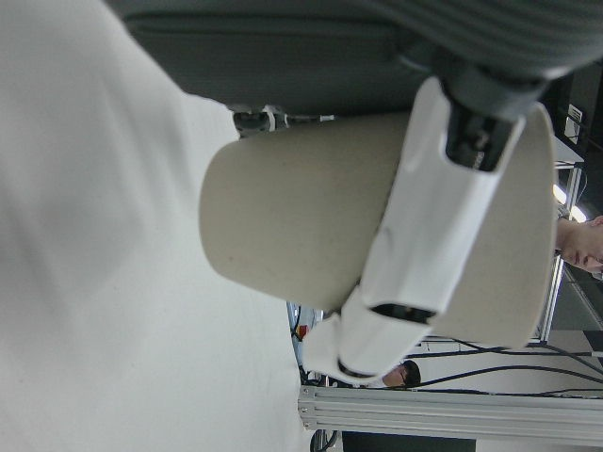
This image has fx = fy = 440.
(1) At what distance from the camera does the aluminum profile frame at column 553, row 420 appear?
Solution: roughly 59.2 centimetres
